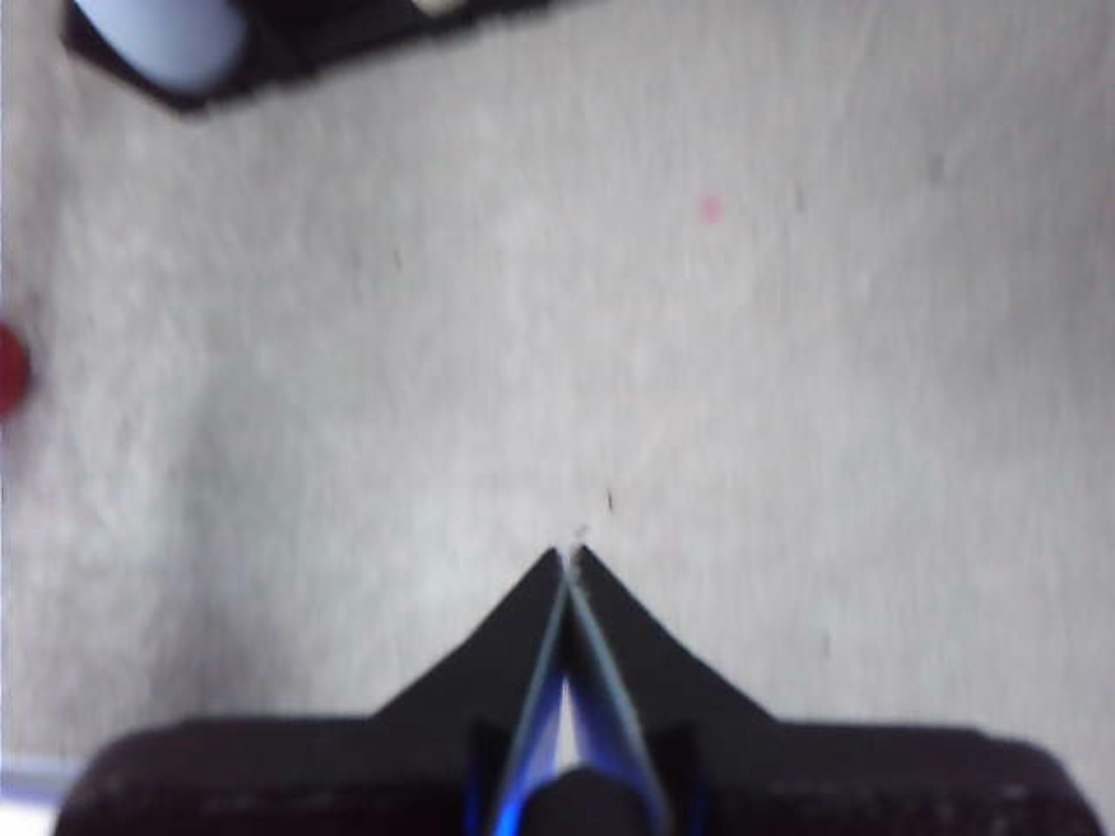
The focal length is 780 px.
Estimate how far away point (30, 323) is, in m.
0.493
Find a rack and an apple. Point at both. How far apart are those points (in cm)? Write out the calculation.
Rack: at (333, 42), depth ≈ 41.1 cm
Apple: at (9, 370), depth ≈ 47.3 cm
Difference across the image ≈ 27.1 cm
Depth difference = 47.3 − 41.1 = 6.2 cm
Distance = √(difference across the image² + depth difference²) = √(27.1² + 6.2²) = 27.8 cm
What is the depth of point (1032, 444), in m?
0.294
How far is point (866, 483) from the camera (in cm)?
31.3
